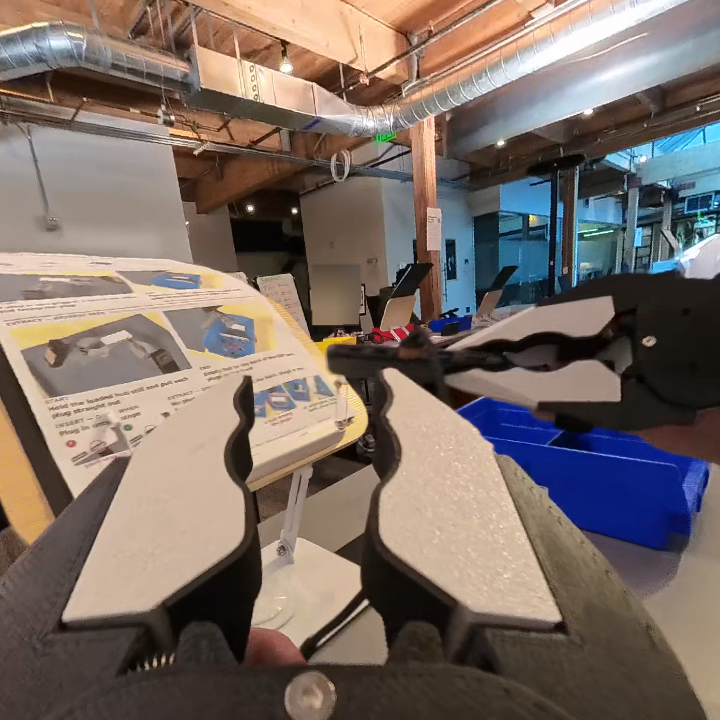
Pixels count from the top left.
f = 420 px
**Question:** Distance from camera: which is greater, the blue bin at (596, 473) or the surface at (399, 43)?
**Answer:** the surface at (399, 43)

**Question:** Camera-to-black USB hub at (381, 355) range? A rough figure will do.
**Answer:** 28 centimetres

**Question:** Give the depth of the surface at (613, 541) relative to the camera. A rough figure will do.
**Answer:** 47 centimetres

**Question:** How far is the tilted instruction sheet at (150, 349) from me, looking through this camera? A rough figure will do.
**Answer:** 37 centimetres

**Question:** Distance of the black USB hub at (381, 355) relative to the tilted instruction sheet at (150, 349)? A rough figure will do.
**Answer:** 23 centimetres

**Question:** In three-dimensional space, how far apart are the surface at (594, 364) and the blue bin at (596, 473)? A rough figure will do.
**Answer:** 27 centimetres

